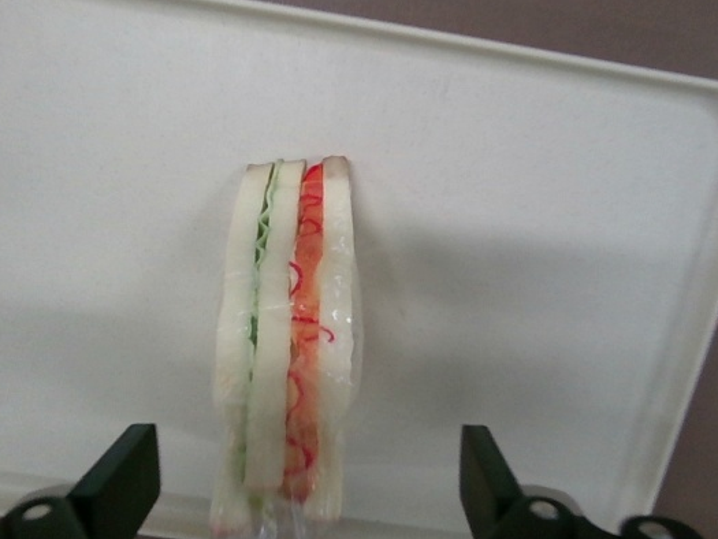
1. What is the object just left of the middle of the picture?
It is a wrapped sandwich with green and red-orange fillings.
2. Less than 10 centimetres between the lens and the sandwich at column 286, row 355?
No
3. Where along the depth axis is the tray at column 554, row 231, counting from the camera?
24.9 centimetres
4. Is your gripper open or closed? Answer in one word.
Open
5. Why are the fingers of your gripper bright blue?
The gripper's fingers are not bright blue; they are black.
